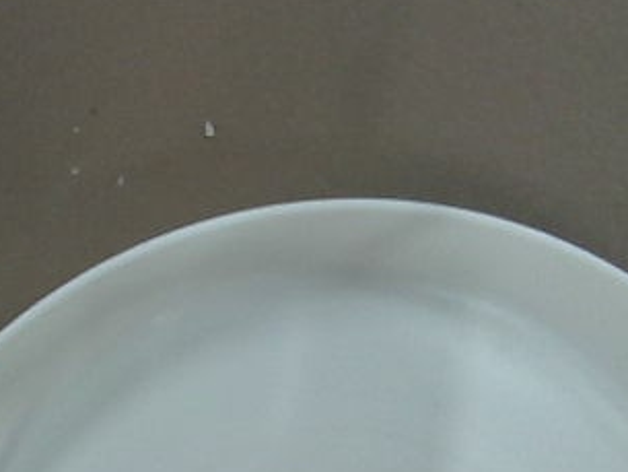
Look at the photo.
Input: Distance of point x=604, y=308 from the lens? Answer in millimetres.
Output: Roughly 181 millimetres
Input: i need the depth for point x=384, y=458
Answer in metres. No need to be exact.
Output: Roughly 0.18 metres
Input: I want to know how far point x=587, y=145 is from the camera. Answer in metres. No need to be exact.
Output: Roughly 0.20 metres
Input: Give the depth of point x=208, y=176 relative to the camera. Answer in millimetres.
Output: Roughly 187 millimetres
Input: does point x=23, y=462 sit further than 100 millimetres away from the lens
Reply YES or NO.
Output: YES
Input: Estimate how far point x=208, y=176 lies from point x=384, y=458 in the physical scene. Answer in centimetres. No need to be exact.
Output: Roughly 6 centimetres
